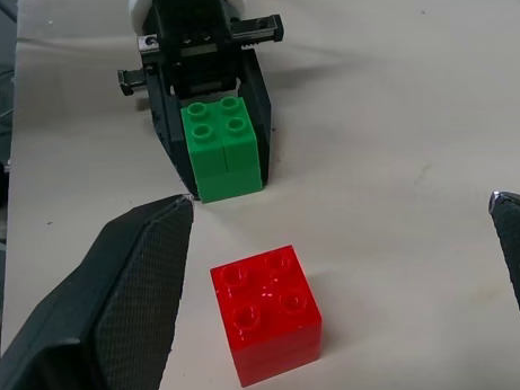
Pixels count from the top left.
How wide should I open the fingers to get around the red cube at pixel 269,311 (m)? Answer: I'd put it at 0.031 m.
